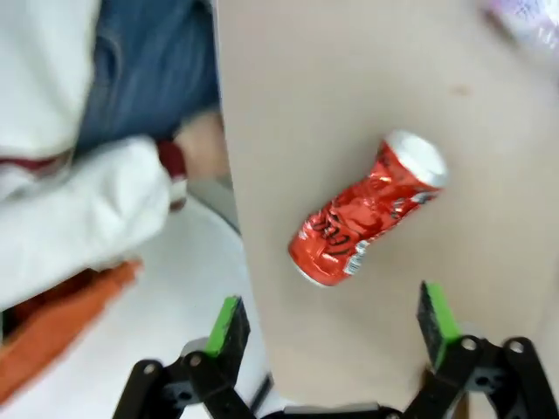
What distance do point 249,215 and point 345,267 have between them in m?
0.11

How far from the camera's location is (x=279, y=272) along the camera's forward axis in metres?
0.30

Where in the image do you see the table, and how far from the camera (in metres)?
(349, 87), 0.211 metres

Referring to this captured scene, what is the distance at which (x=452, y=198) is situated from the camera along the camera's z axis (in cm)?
21.1

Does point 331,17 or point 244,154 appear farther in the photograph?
point 244,154

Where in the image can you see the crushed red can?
(367, 214)

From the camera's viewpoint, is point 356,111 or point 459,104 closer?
point 459,104

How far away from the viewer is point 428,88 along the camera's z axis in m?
0.19

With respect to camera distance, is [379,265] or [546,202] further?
[379,265]

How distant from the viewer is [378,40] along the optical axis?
0.623 feet

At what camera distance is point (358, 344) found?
299 mm

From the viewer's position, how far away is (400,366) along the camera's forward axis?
29.0cm

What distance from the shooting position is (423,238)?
0.761ft

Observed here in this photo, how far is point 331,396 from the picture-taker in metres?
0.35

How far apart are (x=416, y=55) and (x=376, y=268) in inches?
6.78

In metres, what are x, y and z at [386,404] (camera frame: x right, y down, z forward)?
(0.130, 0.232, 0.322)

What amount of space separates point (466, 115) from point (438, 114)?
0.81 inches

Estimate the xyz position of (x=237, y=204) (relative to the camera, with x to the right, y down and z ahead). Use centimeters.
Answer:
(-3.9, -0.9, 29.0)

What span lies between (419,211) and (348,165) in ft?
0.21
